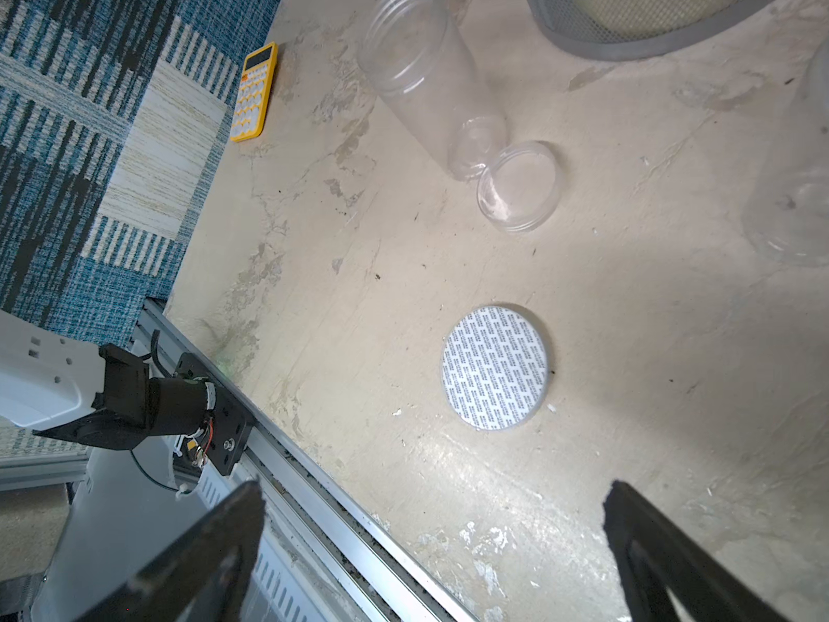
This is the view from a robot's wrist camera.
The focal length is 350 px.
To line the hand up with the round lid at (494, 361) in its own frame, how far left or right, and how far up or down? Right: 4.2 cm and down: 6.0 cm.
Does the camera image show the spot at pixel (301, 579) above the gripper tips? No.
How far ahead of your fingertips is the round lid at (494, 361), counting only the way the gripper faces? 15.3 cm.
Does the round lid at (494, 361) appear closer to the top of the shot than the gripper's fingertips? Yes.
